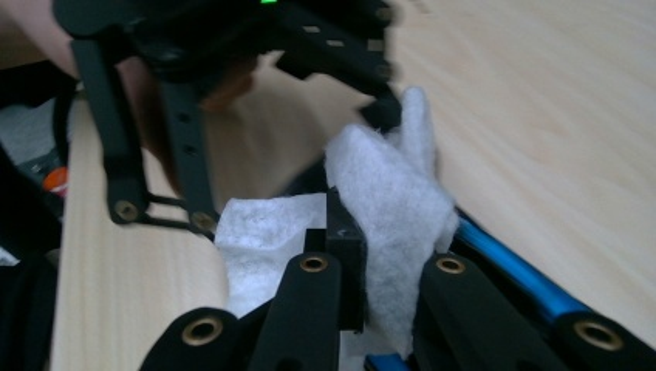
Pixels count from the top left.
**camera to the spot at pixel (121, 330) distance pls
In meters, please. Format: JSON**
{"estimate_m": 0.141}

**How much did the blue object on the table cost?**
The photo doesn't show what the blue object cost.

**i need the depth for the wipe near (395, 209)
In meters, please. Format: JSON**
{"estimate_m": 0.077}

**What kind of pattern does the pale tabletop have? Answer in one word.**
Woodgrain

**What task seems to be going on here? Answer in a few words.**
Wiping a blue object with a cloth

